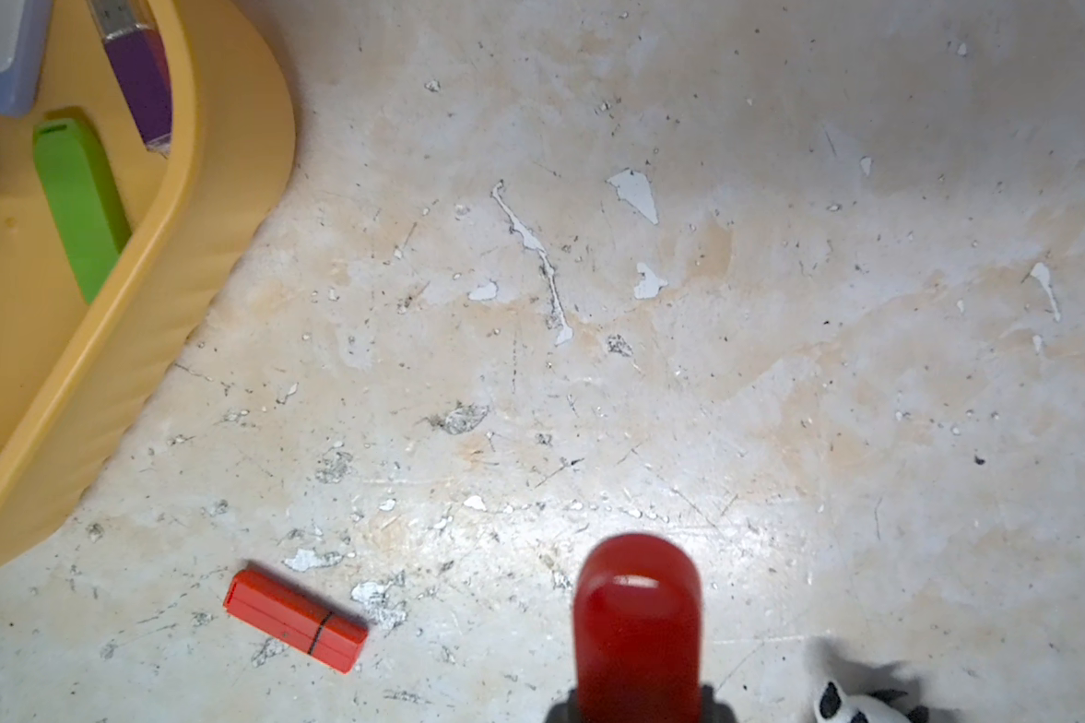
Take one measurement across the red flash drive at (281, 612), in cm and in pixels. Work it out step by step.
Actual size ≈ 5.6 cm
Edges: (231, 585), (359, 653)
Size in the image = √((359 - 231)² + (653 - 585)²) = 145 px
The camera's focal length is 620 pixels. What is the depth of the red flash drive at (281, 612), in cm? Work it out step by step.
Depth = focal length · actual size / size in the image = 620 · 5.6 / 145 = 23.9 cm
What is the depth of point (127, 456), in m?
0.244
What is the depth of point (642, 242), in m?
0.217
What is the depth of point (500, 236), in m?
0.219
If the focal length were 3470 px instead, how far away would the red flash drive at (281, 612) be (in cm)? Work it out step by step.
Depth = focal length · actual size / size in the image = 3470 · 5.6 / 145 = 134.0 cm
